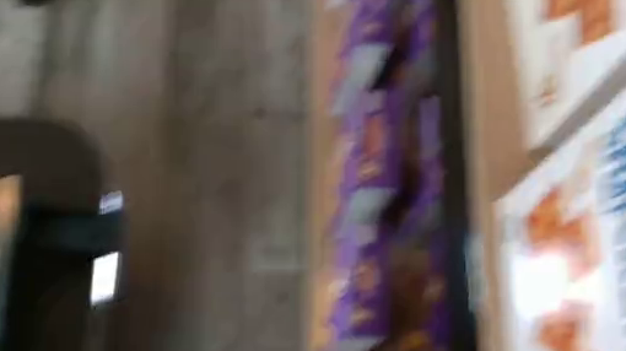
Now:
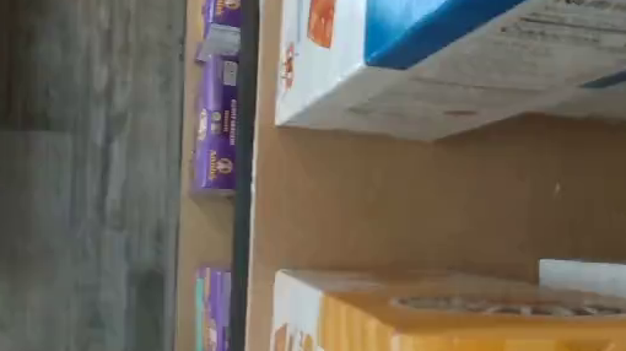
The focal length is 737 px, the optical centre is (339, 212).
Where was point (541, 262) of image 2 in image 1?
out of view
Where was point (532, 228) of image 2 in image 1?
out of view
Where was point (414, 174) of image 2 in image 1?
out of view
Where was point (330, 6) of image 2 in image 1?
out of view
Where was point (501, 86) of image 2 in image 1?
out of view
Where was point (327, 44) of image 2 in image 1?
out of view
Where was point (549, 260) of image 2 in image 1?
out of view
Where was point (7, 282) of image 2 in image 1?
out of view
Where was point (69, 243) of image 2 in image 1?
out of view
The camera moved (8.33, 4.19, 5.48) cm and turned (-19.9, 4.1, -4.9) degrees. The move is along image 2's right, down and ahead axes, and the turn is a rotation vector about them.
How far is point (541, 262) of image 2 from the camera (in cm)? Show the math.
In image 1: out of view, so can't triangulate
Estimated depth ~ 35.2 cm
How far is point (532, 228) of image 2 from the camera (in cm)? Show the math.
In image 1: out of view, so can't triangulate
Estimated depth ~ 35.2 cm
